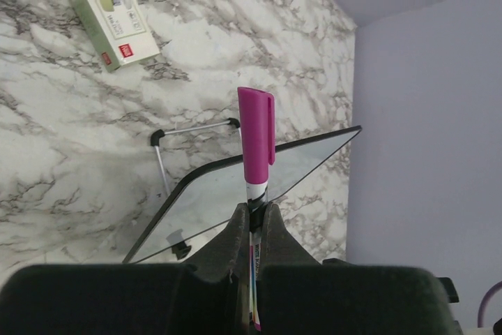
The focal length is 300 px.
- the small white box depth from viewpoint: 0.315 m.
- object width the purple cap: 0.014 m.
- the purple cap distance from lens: 0.118 m.
